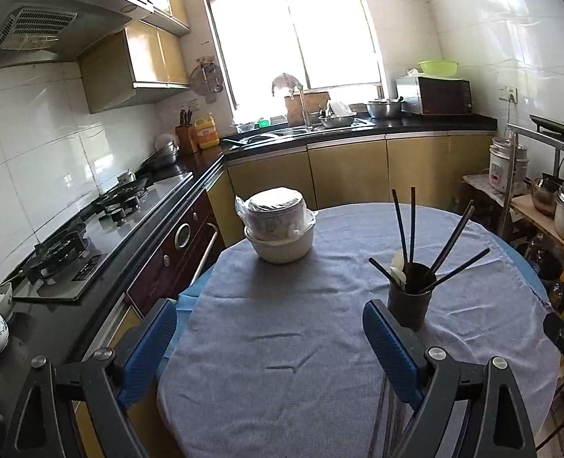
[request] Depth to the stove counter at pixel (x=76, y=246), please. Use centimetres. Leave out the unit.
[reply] 47.8
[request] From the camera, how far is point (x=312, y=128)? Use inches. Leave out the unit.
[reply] 55.7
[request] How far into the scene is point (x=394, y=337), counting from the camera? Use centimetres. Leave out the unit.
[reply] 8.4
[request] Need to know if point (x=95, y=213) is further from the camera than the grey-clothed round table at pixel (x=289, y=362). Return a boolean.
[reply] true
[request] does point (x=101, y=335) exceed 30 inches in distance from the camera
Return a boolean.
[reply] false
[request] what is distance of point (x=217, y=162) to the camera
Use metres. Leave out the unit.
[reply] 1.115
